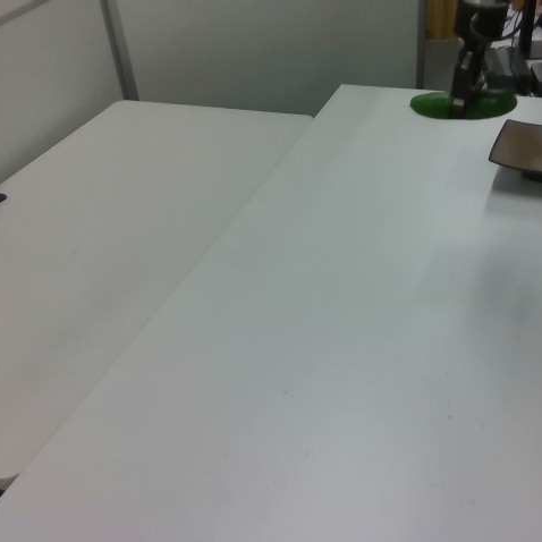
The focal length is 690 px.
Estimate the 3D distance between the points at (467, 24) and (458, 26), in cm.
1.8
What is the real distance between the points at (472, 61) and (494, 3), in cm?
8.7
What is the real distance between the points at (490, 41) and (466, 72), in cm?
5.7
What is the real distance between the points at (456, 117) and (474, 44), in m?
0.120
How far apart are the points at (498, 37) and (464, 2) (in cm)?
7.2
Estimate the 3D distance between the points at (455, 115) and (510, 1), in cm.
18.3
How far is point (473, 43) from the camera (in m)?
1.012
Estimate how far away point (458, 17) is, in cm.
101.2
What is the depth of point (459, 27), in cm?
101.4
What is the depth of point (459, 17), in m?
1.009
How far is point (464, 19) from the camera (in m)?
1.002
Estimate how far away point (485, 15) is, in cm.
98.5
